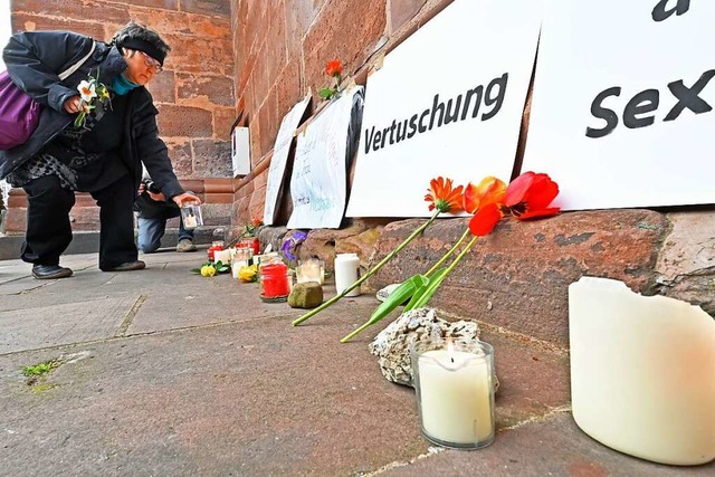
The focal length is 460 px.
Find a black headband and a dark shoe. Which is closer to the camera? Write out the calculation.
Black headband: pixel (144, 48), depth: about 222.2 cm
Dark shoe: pixel (127, 266), depth: about 275.4 cm
Depths: 222.2 < 275.4
Answer: black headband
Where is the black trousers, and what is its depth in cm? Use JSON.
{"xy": [59, 227], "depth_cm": 241.7}
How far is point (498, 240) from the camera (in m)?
1.04
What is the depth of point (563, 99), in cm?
97.4
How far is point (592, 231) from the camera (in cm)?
88.1
